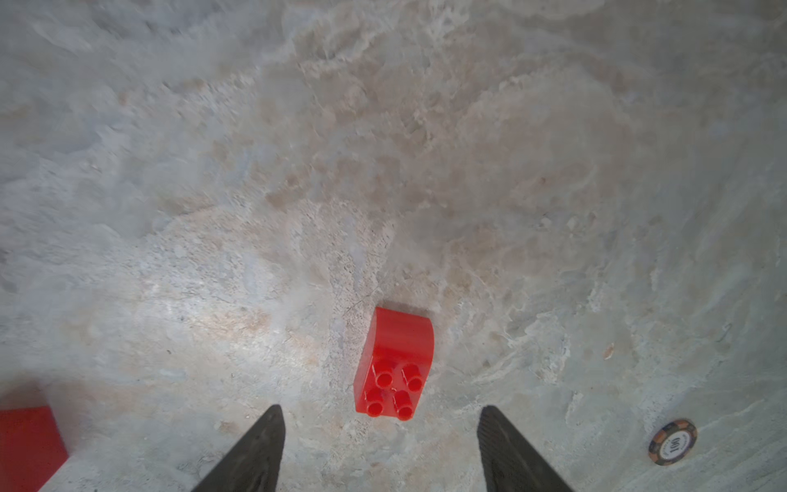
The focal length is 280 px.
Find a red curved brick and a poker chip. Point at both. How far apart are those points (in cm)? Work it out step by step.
Red curved brick: pixel (394, 362), depth ≈ 13.8 cm
Poker chip: pixel (672, 442), depth ≈ 22.2 cm
Difference in the image plane ≈ 24.6 cm
Depth difference = 22.2 − 13.8 = 8.4 cm
Total distance = √(difference in the image plane² + depth difference²) = √(24.6² + 8.4²) = 26.0 cm
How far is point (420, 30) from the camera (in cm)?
12.0
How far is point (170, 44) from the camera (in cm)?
10.7
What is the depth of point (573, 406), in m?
0.196
